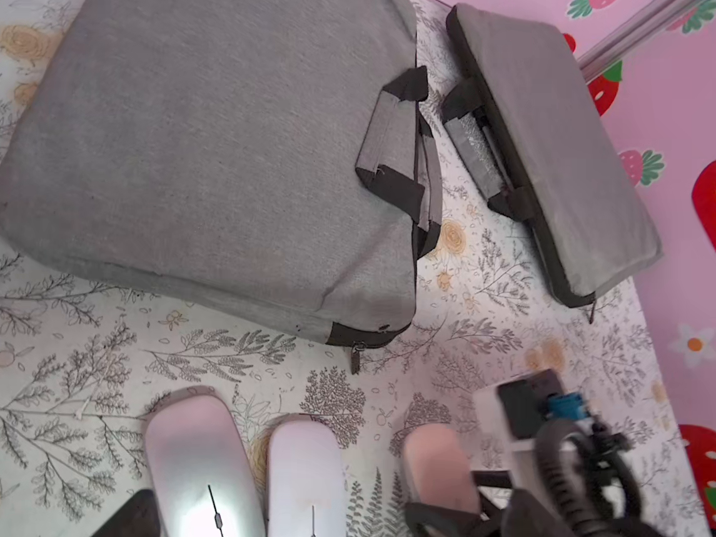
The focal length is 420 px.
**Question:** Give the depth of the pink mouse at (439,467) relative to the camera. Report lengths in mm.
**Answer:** 330

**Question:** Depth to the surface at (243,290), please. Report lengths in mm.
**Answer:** 286

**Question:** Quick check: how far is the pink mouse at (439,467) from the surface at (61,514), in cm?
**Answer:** 25.1

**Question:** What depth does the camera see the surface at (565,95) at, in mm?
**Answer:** 635

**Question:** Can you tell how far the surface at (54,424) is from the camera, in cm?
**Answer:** 23.3

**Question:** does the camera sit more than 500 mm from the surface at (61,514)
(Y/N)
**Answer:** N

